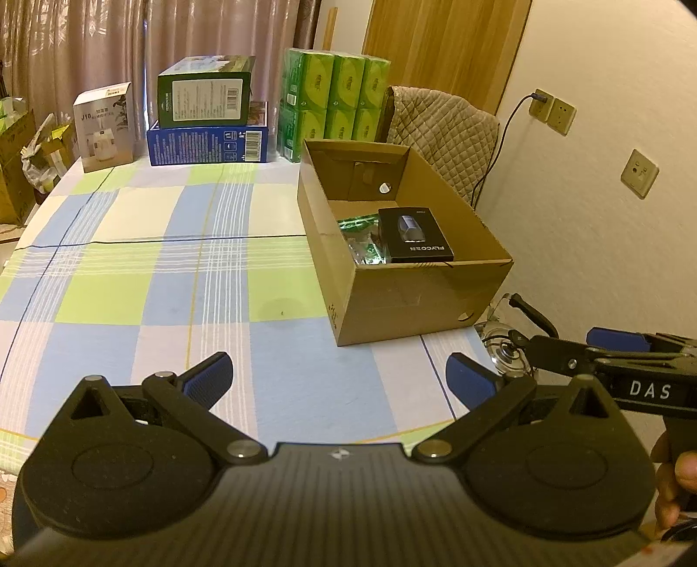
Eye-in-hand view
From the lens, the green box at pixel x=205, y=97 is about 56 cm away.
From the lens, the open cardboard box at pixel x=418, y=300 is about 37 cm away.
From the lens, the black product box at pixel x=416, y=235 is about 41 cm away.
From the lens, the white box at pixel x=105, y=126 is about 53 cm away.
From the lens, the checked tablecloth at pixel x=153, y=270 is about 43 cm away.
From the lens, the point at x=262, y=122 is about 67 cm away.
